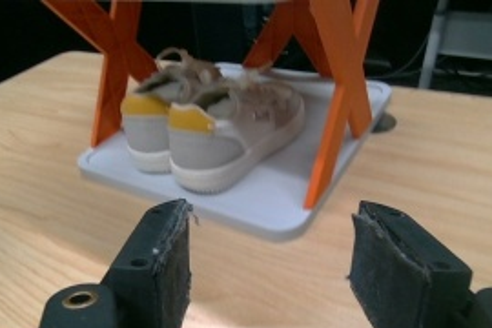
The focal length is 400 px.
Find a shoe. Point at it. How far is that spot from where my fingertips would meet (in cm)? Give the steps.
Where the fingertips would meet: pixel (271, 241), depth: about 11.2 cm
Shoe: pixel (183, 77), depth: about 32.7 cm
Forward = object depth - fingertip depth = 32.7 - 11.2 = 21.5 cm
Right of the fingertips: about -5.6 cm
Down from the fingertips: about -12.3 cm
Total distance = sqrt(forward^2 + right^2 + down^2) = sqrt(21.5^2 + (-5.6)^2 + (-12.3)^2) = 25.4 cm
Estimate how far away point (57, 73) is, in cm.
59.8
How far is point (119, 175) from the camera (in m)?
0.361
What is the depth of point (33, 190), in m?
0.377
